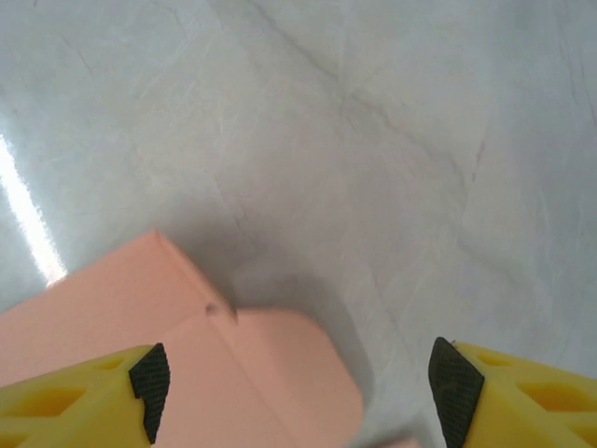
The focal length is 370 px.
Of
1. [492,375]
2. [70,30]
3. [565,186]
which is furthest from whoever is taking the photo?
[565,186]

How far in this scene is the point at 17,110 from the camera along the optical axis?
148mm

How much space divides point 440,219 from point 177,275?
4.87 inches

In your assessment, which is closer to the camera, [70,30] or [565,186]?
[70,30]

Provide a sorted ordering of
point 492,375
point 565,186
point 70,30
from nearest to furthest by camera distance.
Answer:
1. point 492,375
2. point 70,30
3. point 565,186

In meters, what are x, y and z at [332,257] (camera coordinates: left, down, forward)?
(-0.018, 0.015, 0.169)

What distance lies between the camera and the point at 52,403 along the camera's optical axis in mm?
71

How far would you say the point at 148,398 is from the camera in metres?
0.082

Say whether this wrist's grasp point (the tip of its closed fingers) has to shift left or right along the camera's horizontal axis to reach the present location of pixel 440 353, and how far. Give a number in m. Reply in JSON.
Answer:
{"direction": "right", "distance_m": 0.033}

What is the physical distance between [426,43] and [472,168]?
0.060m

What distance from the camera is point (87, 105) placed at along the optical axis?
0.150 m

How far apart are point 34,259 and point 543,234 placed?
0.771 ft

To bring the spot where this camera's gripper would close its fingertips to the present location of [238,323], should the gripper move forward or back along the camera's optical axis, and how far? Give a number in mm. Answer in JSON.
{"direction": "forward", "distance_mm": 76}

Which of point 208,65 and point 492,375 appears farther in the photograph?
point 208,65

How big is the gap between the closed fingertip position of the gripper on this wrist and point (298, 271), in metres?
0.077

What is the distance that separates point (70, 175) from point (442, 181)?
6.46 inches

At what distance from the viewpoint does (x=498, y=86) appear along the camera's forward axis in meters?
0.166

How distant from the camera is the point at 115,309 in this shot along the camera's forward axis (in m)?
0.162

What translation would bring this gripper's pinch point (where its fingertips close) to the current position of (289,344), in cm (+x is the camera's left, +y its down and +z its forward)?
(0.4, 2.1, 7.9)

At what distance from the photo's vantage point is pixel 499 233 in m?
0.176

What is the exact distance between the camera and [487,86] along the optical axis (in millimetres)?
166

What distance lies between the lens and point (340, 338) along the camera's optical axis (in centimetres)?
17.4

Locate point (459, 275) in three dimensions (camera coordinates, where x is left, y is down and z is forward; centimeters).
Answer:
(-8.0, 2.4, 17.6)

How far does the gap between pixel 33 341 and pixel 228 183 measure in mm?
111

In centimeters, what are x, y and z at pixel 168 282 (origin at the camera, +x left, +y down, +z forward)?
(5.6, 2.5, 16.3)

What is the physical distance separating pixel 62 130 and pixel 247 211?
83mm

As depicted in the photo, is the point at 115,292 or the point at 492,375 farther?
the point at 115,292
